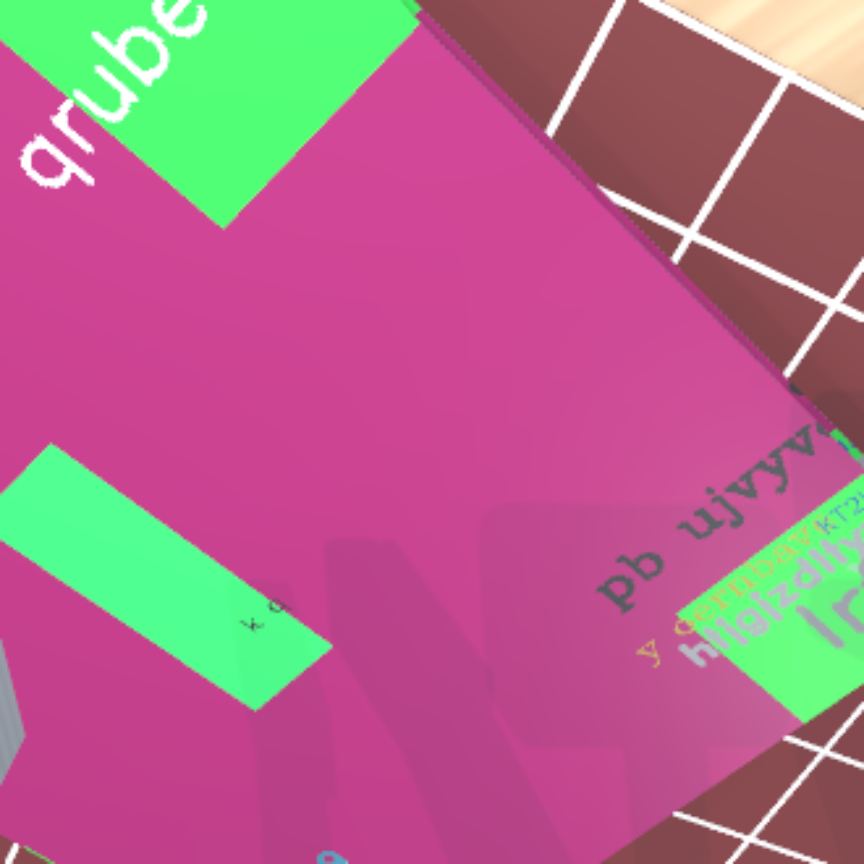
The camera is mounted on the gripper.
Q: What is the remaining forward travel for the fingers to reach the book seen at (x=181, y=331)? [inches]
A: 2.7 inches
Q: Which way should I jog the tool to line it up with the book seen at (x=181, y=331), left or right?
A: left
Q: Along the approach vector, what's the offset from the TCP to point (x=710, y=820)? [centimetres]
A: 8.6 centimetres
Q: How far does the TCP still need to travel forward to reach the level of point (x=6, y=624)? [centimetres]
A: 6.6 centimetres
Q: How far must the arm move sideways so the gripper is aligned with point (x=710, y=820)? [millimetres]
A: 50 millimetres right
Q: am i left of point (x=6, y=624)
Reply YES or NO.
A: NO
